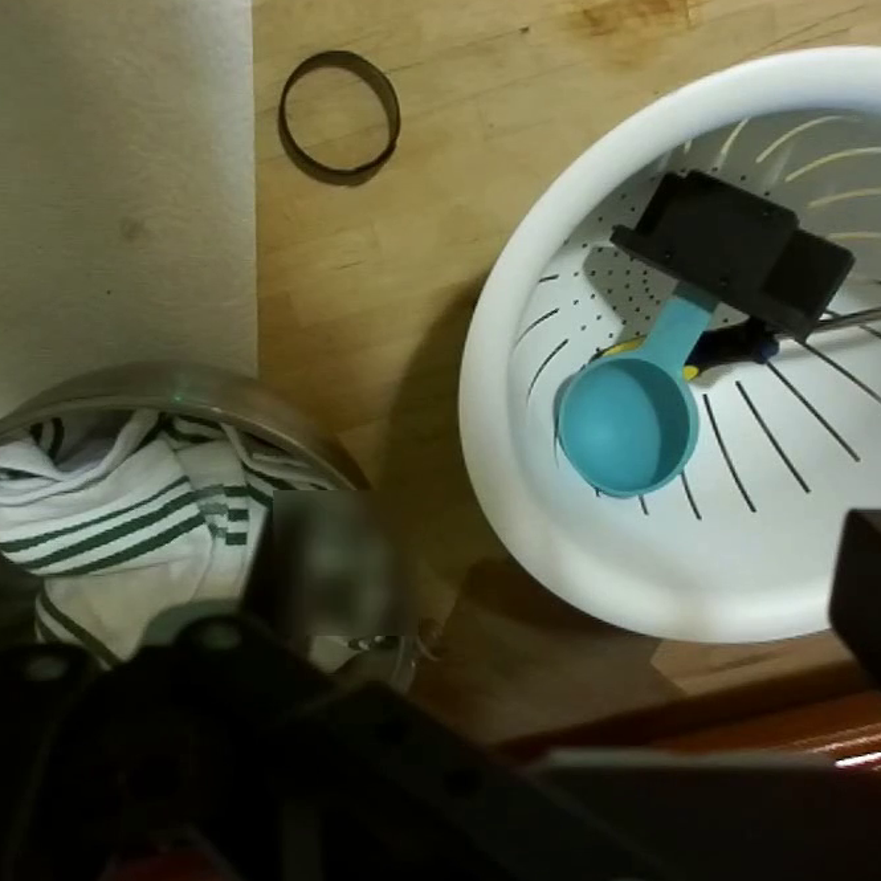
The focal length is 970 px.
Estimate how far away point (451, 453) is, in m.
0.59
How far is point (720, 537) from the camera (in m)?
0.50
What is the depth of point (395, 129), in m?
0.50
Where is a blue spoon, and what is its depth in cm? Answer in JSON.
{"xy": [624, 408], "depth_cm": 50.4}
